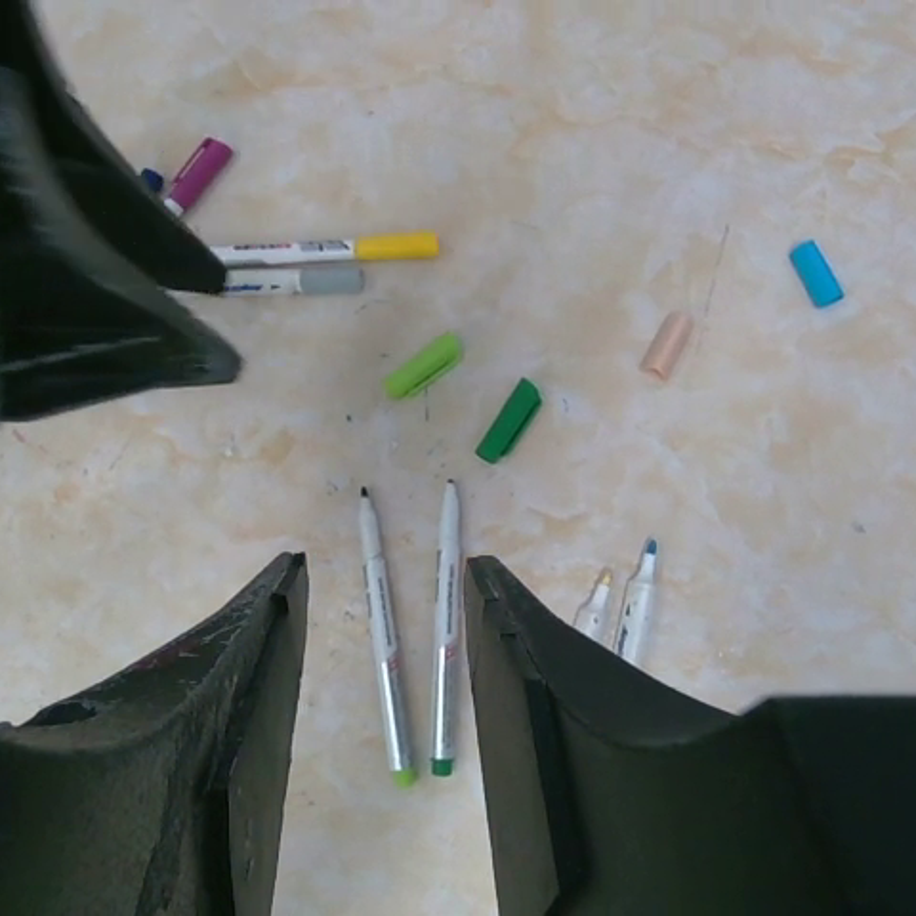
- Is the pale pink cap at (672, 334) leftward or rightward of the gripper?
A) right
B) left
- A)
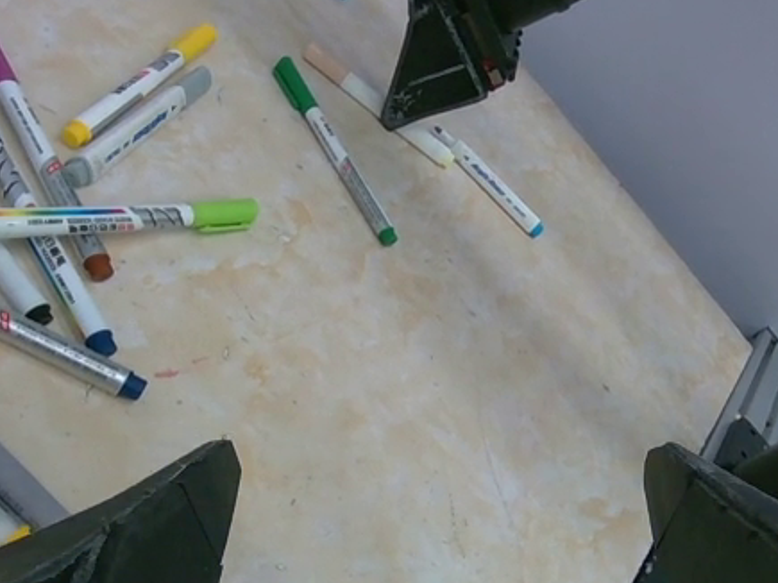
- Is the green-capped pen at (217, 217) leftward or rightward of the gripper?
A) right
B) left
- B)
